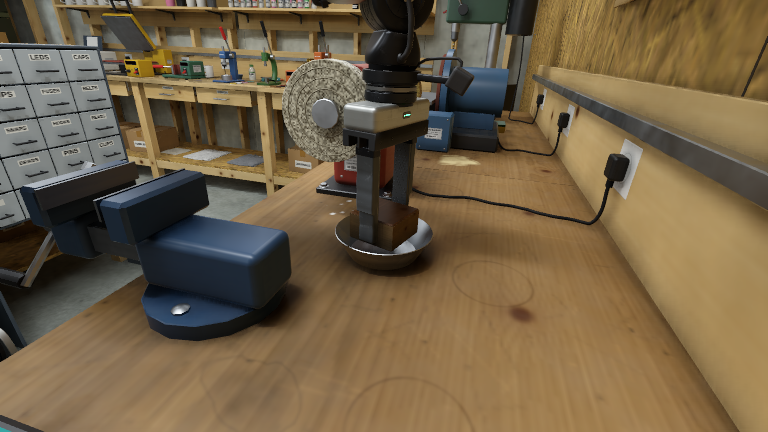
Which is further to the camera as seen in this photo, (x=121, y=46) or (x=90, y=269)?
(x=121, y=46)

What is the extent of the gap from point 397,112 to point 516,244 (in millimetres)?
294

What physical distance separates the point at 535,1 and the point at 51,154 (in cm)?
206.2

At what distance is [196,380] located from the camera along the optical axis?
311mm

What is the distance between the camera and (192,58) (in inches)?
130.40

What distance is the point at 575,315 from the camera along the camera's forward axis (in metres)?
0.410

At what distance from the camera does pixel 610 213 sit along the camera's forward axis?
2.019 ft

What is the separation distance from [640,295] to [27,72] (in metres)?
1.943

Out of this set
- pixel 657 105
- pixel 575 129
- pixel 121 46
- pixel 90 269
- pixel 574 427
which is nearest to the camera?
pixel 574 427

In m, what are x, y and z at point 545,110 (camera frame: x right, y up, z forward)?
(0.653, 0.426, 1.439)

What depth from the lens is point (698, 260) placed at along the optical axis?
0.368 meters

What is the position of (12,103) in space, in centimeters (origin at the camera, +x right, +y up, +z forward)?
(-133.1, 40.3, 127.5)

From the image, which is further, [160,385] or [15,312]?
[15,312]

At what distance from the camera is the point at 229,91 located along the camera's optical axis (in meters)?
2.686

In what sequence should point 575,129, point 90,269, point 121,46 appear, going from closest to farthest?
point 575,129 → point 90,269 → point 121,46

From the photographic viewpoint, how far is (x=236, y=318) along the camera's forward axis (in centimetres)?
35.7

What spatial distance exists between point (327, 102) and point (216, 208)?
254.1cm

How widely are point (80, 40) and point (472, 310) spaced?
503.6 cm

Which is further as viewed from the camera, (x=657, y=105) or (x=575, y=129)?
(x=575, y=129)

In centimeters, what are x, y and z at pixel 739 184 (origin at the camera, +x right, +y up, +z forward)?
(29.6, 2.6, 29.6)

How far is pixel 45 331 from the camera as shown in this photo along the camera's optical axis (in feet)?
5.014

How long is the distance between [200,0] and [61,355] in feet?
11.268

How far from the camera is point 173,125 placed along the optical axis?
12.529 feet
